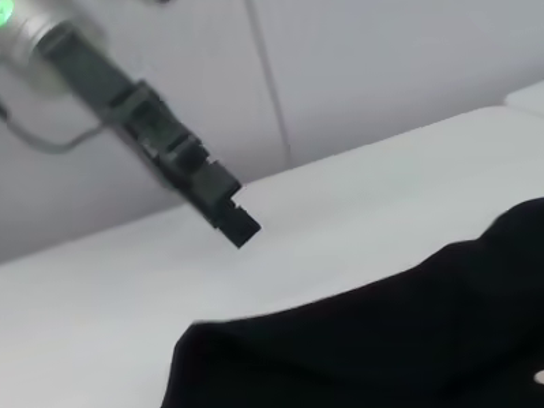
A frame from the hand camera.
Out of point x=344, y=243 and the shirt located at x=443, y=401, the one further from the camera is point x=344, y=243.
Point x=408, y=221 sits 62.4cm from the camera.
Ranking point x=162, y=88 and point x=379, y=198 by depth, the farther comes out as point x=162, y=88.
In this image, the depth of point x=525, y=195 is roughly 61.6cm.
